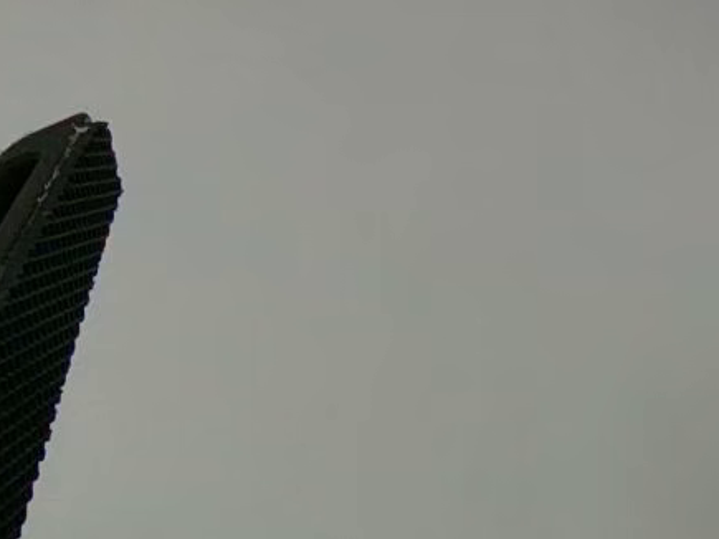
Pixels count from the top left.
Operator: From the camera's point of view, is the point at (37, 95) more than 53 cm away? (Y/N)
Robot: N
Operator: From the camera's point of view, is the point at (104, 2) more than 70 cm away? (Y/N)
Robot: N
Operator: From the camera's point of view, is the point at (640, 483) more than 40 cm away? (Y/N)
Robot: N
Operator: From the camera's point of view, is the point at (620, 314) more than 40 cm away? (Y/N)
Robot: N
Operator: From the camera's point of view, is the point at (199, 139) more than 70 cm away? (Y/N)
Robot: N
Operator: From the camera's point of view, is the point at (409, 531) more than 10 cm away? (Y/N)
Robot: Y
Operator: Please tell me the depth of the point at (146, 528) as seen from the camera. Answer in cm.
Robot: 25.5 cm
